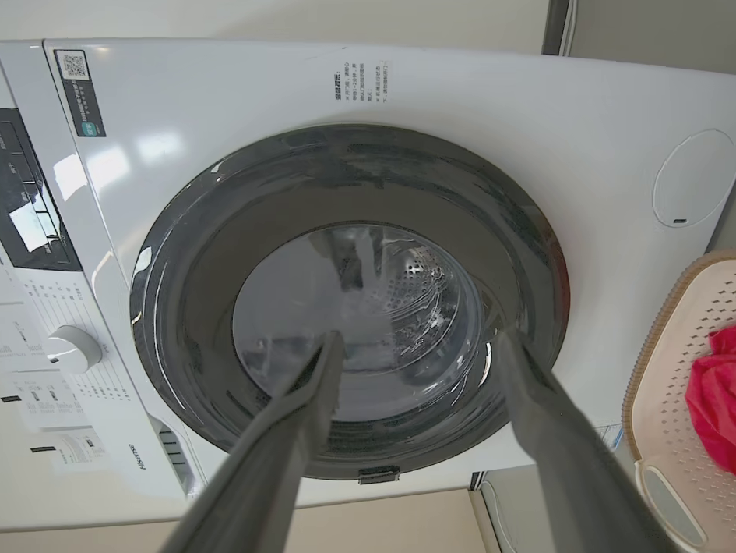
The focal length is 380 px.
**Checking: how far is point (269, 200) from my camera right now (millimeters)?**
382 millimeters

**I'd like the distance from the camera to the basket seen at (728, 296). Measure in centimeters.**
34.6 centimeters

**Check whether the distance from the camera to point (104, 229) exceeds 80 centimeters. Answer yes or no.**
No

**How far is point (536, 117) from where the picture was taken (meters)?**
0.373 meters

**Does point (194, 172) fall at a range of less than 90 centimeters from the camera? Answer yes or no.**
Yes

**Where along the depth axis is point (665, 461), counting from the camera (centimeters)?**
40.1 centimeters

